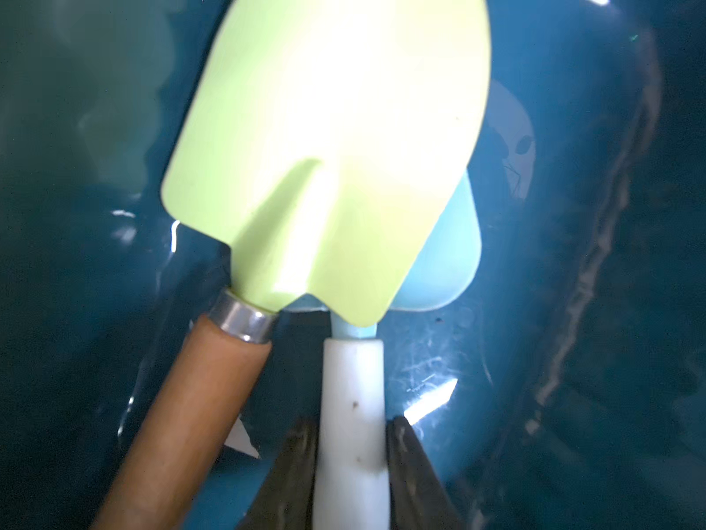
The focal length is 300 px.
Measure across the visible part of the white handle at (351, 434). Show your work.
Actual size ≈ 1.7 cm
Opposite edges: (319, 434), (385, 434)
Size in pixels = 385 - 319 = 66 px
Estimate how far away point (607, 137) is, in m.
0.094
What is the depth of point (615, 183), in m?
0.095
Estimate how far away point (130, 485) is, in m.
0.067
